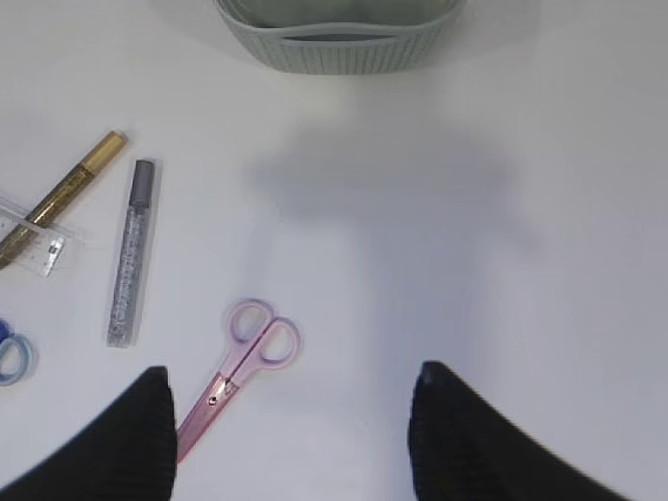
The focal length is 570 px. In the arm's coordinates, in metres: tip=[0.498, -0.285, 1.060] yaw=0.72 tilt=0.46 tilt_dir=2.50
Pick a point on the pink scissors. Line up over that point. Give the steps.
Pink scissors: at (241, 376)
Going straight down, the gripper lands at: (323, 305)
Gap right in the picture ≈ -0.056 m
Gap up in the picture ≈ -0.047 m
Picture right, in the arm's axes = (cos(yaw), sin(yaw)) = (cos(0.72), sin(0.72)) = (0.752, 0.659)
Picture up, in the arm's axes = (-sin(yaw), cos(yaw)) = (-0.659, 0.752)
Move = gap right · picture right + gap up · picture up = -0.056 · (0.752, 0.659) + (-0.047) · (-0.659, 0.752) = (-0.011, -0.072) m
New position = tip + move = (0.498, -0.285) + (-0.011, -0.072) = (0.487, -0.357) m
Distance to move = √((-0.011)² + (-0.072)²) = 0.073 m
Lined up already (within 0.02 m)? 0.073 ≥ 0.02, so no
